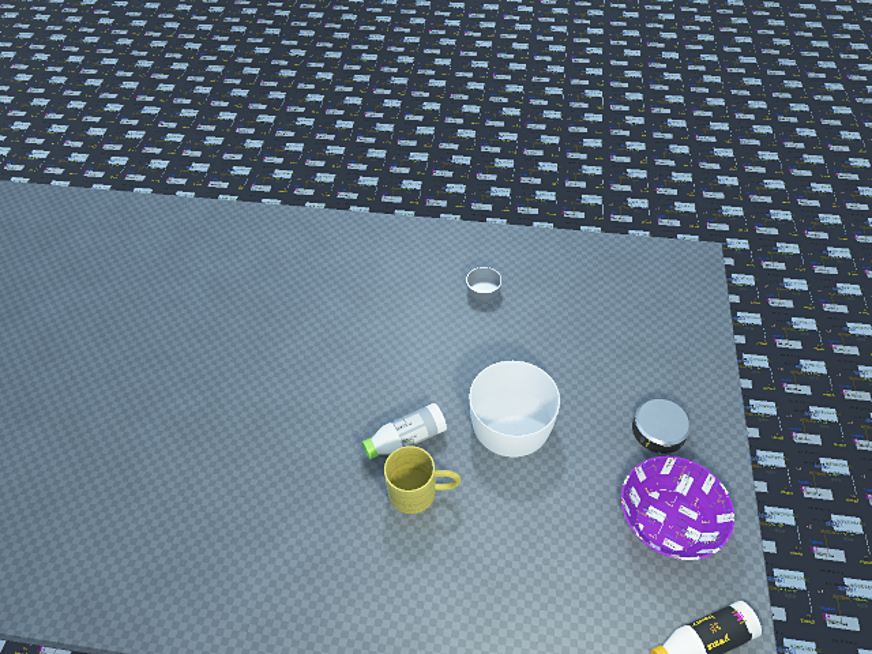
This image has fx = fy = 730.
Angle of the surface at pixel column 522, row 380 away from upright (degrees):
6 degrees
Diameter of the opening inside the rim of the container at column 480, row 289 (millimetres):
62 mm
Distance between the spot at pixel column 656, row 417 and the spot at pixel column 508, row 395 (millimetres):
235 mm
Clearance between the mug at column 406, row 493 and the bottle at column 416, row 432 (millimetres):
25 mm
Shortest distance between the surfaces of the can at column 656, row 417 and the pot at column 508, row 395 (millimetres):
124 mm
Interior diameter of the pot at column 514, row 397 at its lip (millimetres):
136 mm
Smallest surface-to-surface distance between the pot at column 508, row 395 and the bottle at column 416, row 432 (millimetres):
41 mm
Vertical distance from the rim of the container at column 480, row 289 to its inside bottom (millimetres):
26 mm
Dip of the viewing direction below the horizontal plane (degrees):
52 degrees
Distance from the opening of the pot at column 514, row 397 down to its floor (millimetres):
71 mm
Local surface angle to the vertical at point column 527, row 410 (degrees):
90 degrees
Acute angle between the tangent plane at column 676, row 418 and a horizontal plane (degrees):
0 degrees
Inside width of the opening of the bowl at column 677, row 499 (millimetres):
151 mm
